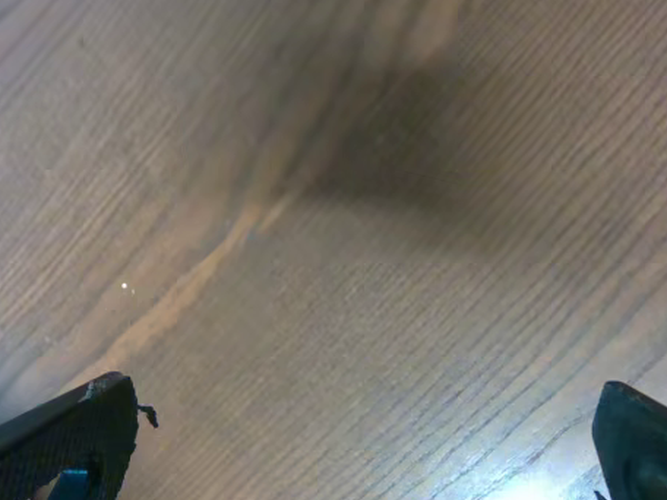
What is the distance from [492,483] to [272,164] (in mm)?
186

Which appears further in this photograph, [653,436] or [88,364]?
[88,364]

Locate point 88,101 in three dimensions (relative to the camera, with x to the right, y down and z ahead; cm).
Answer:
(-15.0, -9.1, 29.6)

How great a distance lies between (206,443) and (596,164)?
235mm

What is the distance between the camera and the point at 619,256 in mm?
194

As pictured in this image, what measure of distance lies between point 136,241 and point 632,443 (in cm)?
26.0

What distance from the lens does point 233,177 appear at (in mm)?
259

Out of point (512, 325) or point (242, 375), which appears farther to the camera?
point (242, 375)

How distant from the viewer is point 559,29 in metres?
0.207

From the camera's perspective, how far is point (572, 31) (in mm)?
205

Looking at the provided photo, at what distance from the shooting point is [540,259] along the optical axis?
20.5 cm

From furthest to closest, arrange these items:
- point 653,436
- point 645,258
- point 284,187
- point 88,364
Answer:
point 88,364, point 284,187, point 645,258, point 653,436

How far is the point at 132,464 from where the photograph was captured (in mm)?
270

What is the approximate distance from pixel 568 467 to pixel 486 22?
0.668 feet

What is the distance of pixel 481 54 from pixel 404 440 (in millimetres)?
185

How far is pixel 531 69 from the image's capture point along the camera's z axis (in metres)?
0.210

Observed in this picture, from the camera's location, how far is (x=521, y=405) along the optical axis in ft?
0.671

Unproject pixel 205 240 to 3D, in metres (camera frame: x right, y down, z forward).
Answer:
(-0.069, -0.005, 0.262)

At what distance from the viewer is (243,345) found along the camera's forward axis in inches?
9.88

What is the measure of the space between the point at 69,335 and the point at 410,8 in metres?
0.266

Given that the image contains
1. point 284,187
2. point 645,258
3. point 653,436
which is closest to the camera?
point 653,436

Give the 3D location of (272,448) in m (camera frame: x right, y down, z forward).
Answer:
(-0.030, 0.100, 0.242)
